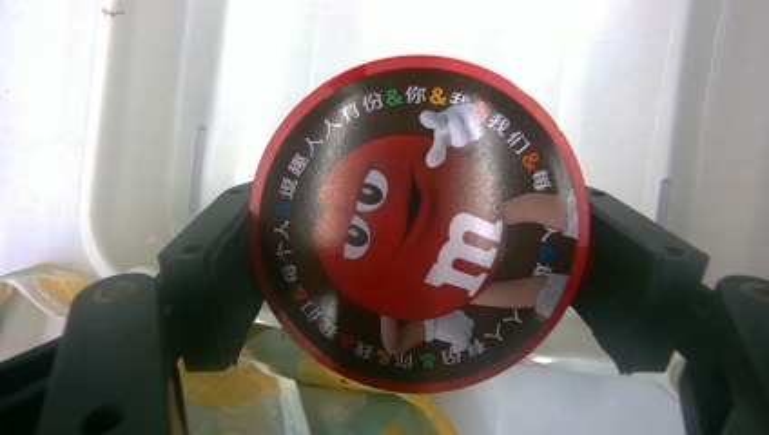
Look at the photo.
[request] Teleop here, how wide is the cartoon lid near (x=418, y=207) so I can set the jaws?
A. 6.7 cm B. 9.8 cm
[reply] A
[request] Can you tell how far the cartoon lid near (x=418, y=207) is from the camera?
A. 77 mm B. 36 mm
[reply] A
